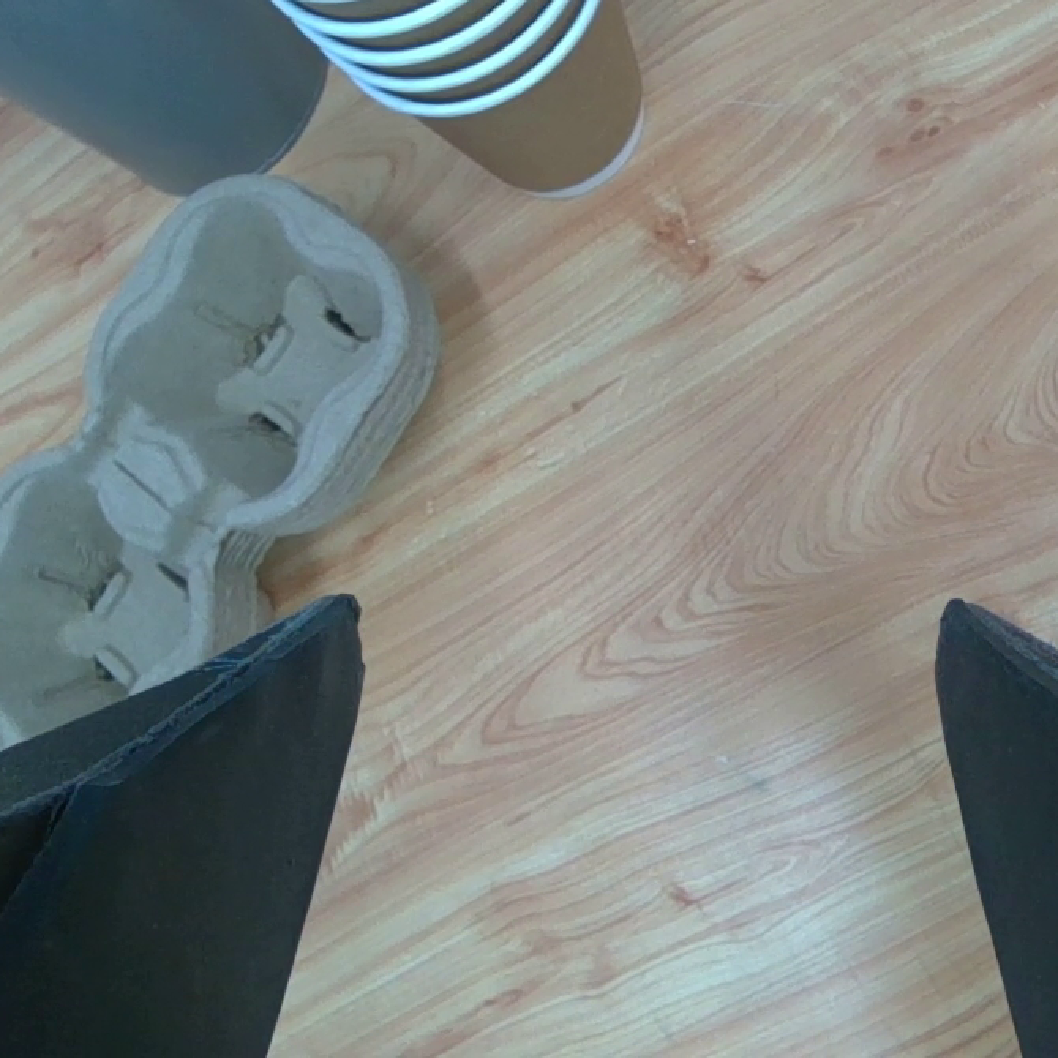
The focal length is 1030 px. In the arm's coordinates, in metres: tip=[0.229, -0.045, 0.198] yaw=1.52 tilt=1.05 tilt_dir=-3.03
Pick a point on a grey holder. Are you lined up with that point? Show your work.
Grey holder: at (101, 18)
Going straight down, the gripper lands at: (810, 646)
Error right in the image ≈ -0.207 m
Error up in the image ≈ 0.191 m
Image right, in the arm's axes = (cos(yaw), sin(yaw)) = (cos(1.52), sin(1.52)) = (0.051, 0.999)
Image up, in the arm's axes = (-sin(yaw), cos(yaw)) = (-0.999, 0.051)
Move = error right * image right + error up * image up = -0.207 * (0.051, 0.999) + 0.191 * (-0.999, 0.051) = (-0.201, -0.197) m
New position = tip + move = (0.229, -0.045) + (-0.201, -0.197) = (0.028, -0.242) m
Distance to move = sqrt((-0.201)^2 + (-0.197)^2) = 0.281 m
Lined up (within 0.02 m)? 0.281 >= 0.02, so no
